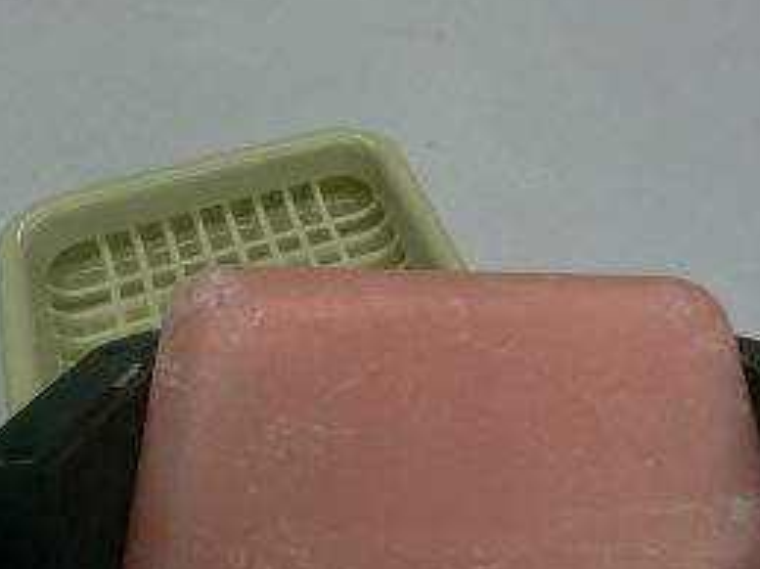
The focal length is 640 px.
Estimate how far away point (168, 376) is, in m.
0.069
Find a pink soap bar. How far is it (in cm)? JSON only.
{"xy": [453, 488], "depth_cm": 6.3}
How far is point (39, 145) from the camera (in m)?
0.241
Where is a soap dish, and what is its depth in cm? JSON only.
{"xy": [309, 200], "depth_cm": 21.2}
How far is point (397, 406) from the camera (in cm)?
6.6
